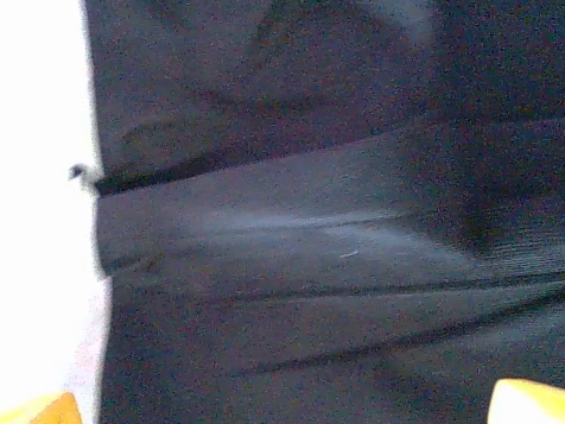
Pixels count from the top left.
Prompt: Please compute the straight-line distance between the spot at [271, 108] and the spot at [233, 255]. Use metres.
Response: 0.066

Prompt: Along the viewing direction, how far away is the spot at [102, 245]? Use metres.
Response: 0.244

Prompt: Report the depth value at the spot at [95, 20]. Use metres.
Response: 0.244

Prompt: Work out whether the spot at [449, 240] or the spot at [261, 90] is the more distant one.
Response: spot at [261, 90]

